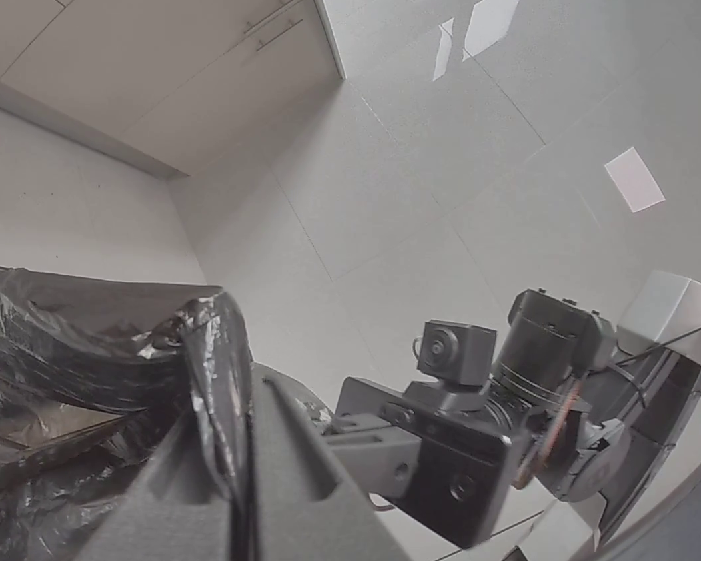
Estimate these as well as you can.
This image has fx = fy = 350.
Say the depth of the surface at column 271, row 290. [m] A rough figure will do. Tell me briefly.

The depth of the surface at column 271, row 290 is 1.12m.

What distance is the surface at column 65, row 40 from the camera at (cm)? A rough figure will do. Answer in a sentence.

Along the camera's viewing axis, the surface at column 65, row 40 is 39cm out.

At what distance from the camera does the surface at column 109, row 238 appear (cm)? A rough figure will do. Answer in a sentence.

From the lens, the surface at column 109, row 238 is about 73cm away.

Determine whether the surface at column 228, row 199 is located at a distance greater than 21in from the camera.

Yes

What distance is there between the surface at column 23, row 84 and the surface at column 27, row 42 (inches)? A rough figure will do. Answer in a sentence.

The actual distance between the surface at column 23, row 84 and the surface at column 27, row 42 is close to 5in.

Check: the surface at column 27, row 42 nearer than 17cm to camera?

No

